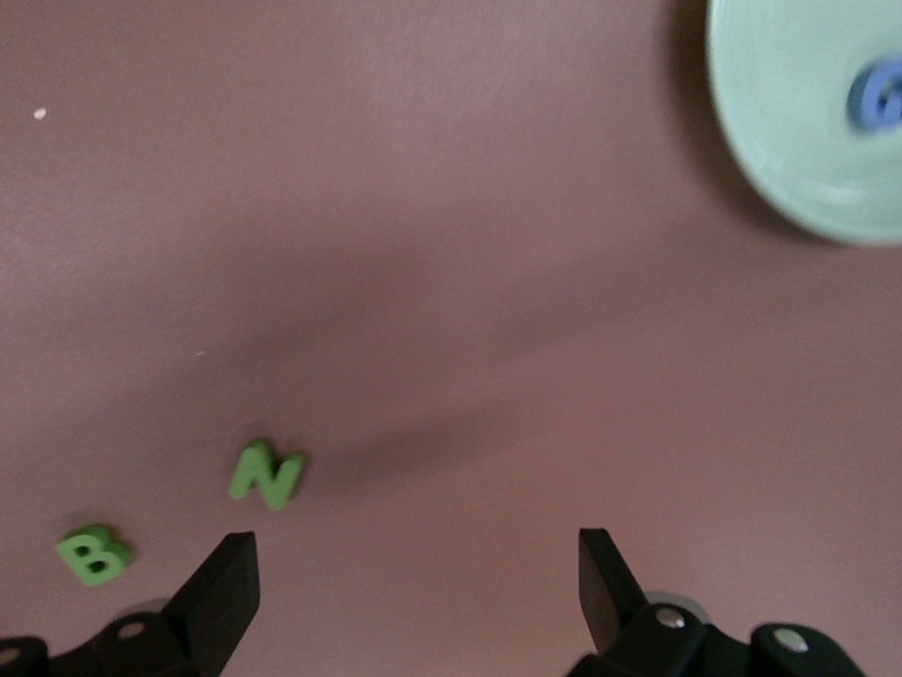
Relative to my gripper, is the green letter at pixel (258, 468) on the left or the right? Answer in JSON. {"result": "left"}
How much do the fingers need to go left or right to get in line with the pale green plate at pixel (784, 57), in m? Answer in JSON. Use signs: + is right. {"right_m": 0.159}
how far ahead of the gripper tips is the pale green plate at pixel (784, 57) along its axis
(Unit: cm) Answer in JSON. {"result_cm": 9.6}
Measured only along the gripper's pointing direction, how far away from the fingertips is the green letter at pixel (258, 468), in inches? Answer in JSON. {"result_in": 4.5}
